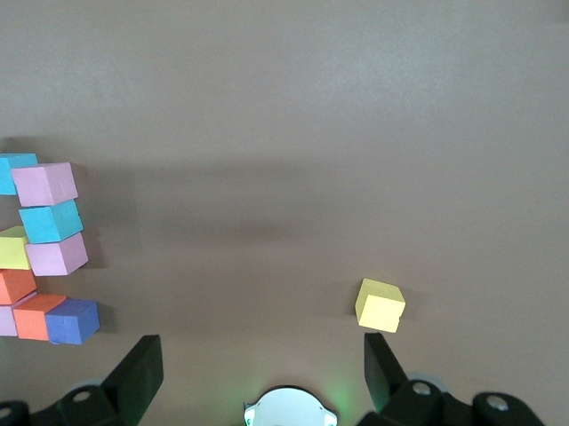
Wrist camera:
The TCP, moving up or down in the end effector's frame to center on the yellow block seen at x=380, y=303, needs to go 0.129 metres down.
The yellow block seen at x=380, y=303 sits 0.429 metres from the gripper's fingertips.
